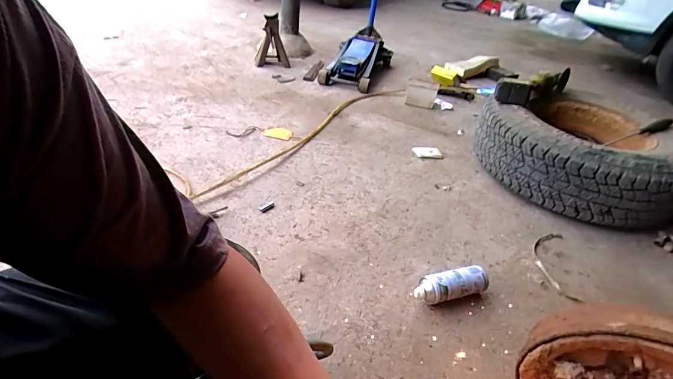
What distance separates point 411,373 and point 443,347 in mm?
99

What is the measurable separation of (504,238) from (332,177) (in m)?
0.560

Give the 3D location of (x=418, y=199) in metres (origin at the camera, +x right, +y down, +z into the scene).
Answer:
(0.260, 0.033, 1.167)

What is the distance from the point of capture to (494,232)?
107.9 centimetres

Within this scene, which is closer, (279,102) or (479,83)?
(279,102)

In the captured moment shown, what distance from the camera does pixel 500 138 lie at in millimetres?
1192

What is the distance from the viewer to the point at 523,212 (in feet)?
3.791

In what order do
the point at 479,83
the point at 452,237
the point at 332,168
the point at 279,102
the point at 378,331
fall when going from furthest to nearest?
1. the point at 479,83
2. the point at 279,102
3. the point at 332,168
4. the point at 452,237
5. the point at 378,331

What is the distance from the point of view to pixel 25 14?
19.3 cm

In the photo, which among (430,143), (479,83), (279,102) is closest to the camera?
(430,143)

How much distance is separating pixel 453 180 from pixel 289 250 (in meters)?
0.639

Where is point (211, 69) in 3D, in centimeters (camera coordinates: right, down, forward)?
(-62.0, -59.3, 181.9)

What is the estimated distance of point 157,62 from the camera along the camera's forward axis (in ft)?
5.960

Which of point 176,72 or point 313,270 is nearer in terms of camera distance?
point 313,270

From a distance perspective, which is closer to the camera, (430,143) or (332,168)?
(332,168)

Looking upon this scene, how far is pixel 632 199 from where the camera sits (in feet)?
3.291

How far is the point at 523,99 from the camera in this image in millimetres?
1198

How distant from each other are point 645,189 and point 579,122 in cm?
44.9

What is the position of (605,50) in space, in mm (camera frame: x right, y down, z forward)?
(1659, -858, 2259)

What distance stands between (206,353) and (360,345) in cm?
49.9

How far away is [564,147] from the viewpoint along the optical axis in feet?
3.421

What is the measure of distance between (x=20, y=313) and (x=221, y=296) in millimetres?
209

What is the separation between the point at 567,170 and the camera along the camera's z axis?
1037 mm
